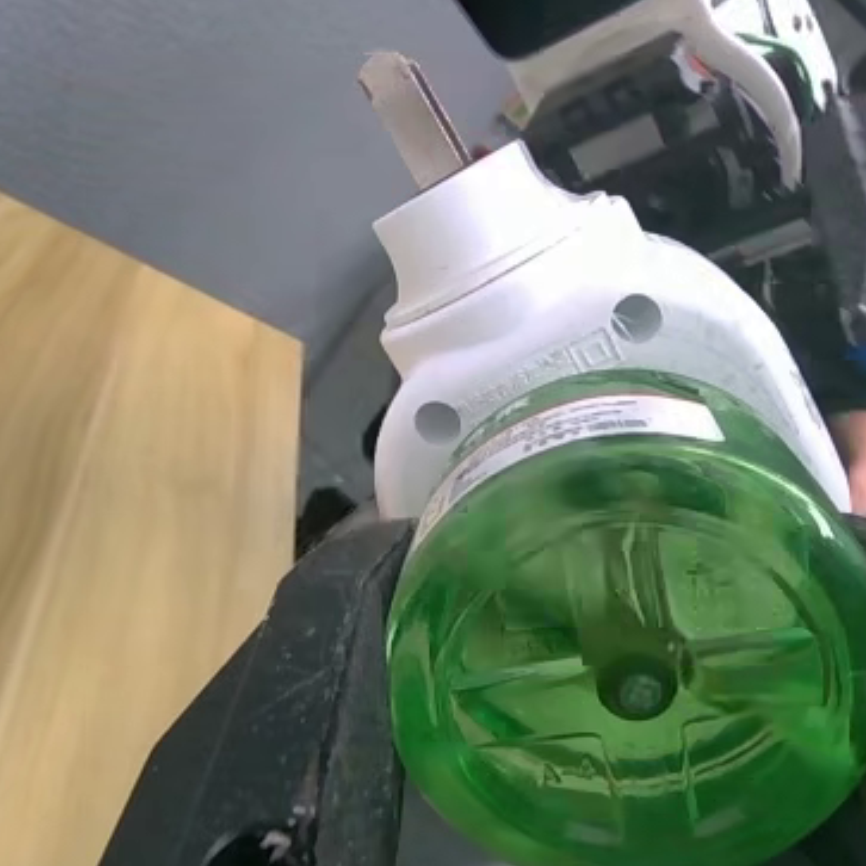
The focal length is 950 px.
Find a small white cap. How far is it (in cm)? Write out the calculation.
Pixel: (487, 218)
Endpoints: (439, 181), (494, 277)
Apparent size = sqrt((494 - 439)^2 + (277 - 181)^2) = 111 px
True size: about 1.4 cm
Depth = focal length * true size / apparent size = 950 * 1.4 / 111 = 12.0 cm
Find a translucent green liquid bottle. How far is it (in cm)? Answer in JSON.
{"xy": [635, 616], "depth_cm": 8.2}
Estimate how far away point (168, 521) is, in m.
0.416
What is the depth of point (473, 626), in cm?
8.3
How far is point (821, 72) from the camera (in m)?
0.206
